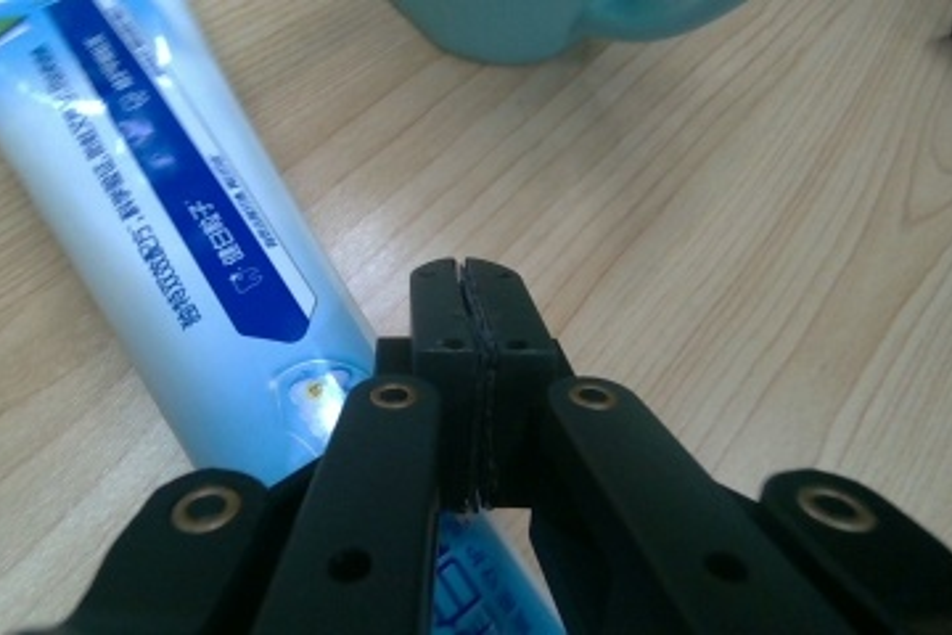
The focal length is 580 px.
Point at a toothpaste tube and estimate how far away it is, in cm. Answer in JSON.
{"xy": [149, 226], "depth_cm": 10.2}
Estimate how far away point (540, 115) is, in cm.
16.0
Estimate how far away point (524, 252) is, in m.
0.14
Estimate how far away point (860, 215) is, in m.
0.17
